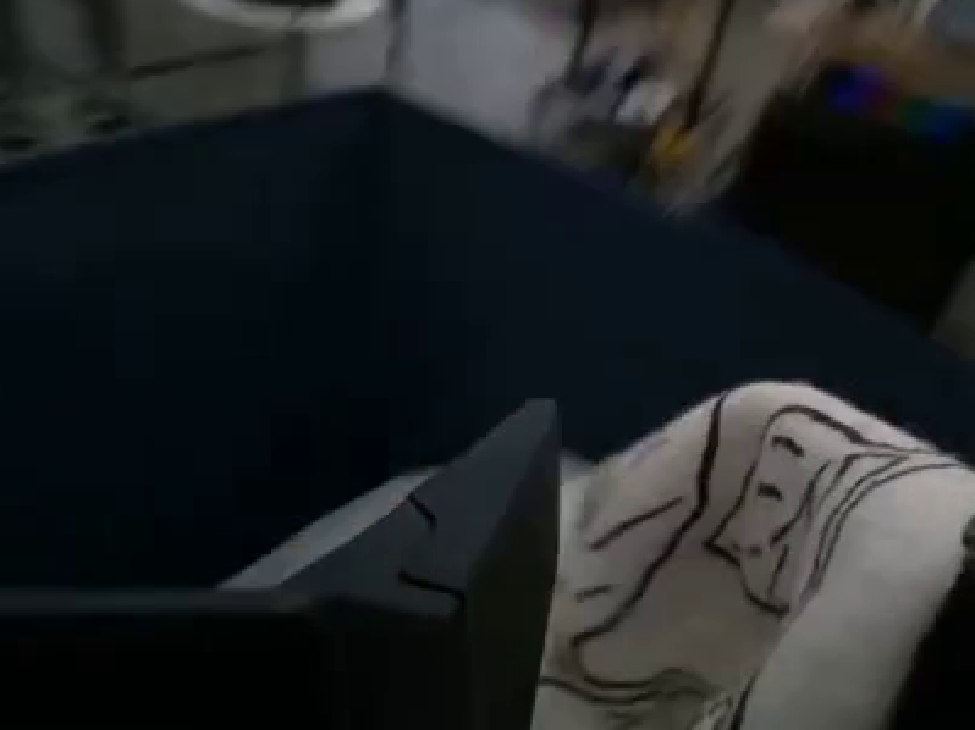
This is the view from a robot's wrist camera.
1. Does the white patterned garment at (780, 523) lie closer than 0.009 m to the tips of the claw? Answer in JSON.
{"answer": false}
